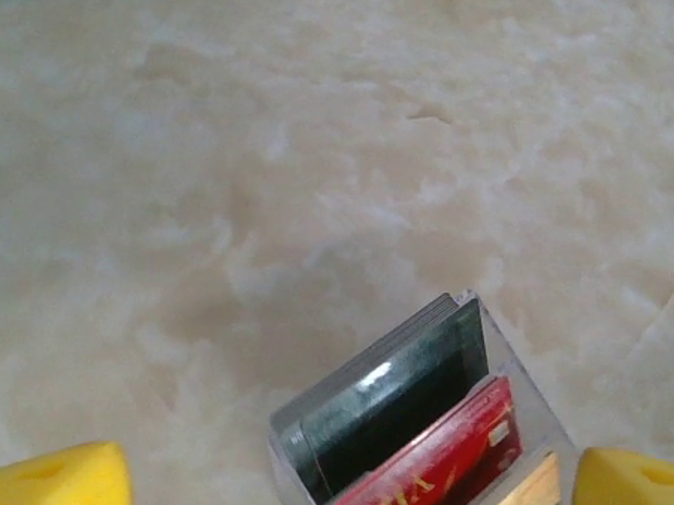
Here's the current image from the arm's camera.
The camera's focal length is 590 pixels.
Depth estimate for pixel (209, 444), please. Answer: 25.9 cm
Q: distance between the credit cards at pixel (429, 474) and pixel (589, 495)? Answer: 14.6 cm
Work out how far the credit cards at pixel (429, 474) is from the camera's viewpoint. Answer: 22.5 cm
